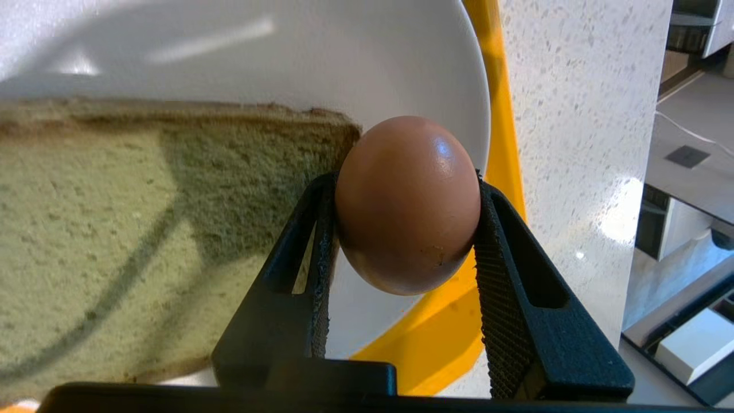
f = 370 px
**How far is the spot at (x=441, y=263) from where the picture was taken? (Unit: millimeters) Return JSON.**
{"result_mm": 103}

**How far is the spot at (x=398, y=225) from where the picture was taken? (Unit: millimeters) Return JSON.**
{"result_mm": 97}

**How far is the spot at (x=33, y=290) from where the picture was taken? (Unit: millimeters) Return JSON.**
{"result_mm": 98}

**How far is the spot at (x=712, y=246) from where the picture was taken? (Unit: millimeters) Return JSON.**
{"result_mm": 2810}

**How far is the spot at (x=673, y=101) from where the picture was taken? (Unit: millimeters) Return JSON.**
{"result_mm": 1527}

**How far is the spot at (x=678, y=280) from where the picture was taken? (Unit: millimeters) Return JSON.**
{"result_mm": 2865}

